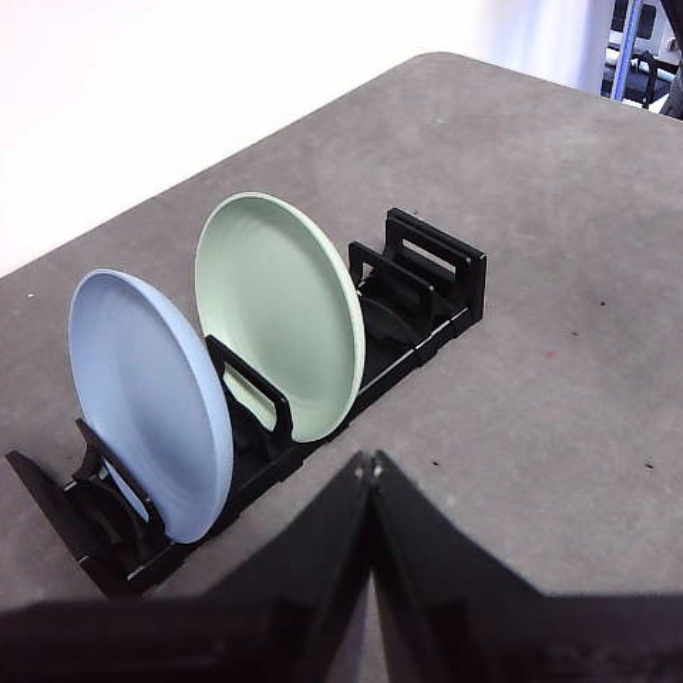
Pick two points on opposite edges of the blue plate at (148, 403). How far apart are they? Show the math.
Physical span ≈ 19.2 cm
Opposite edges: (95, 272), (208, 530)
Span in the image = √((208 − 95)² + (530 − 272)²) = 282 px
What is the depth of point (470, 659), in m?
0.055
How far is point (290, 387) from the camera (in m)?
0.536
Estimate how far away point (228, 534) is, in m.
0.489
